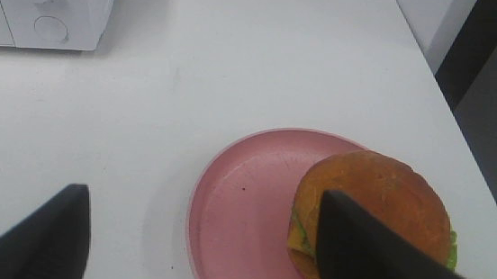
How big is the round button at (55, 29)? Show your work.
Actual size ≈ 3.5 cm
Opposite edges: (35, 29), (67, 29)
Size in the image = 67 − 35 = 32 px
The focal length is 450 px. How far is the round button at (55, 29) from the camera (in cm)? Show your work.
Distance = focal length × actual size / size in the image = 450 × 3.5 / 32 = 49.2 cm
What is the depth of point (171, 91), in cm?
49.9
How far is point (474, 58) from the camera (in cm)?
55.7
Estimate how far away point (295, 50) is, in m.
0.553
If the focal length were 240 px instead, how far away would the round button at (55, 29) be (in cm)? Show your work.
Distance = focal length × actual size / size in the image = 240 × 3.5 / 32 = 26.2 cm
